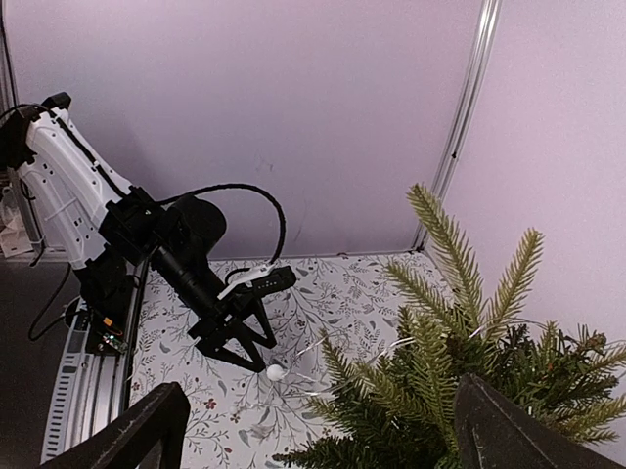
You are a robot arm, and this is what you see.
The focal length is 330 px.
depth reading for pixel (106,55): 18.9 inches
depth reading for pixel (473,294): 7.6 inches
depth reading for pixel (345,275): 30.1 inches
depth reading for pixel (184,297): 15.7 inches
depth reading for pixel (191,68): 21.6 inches
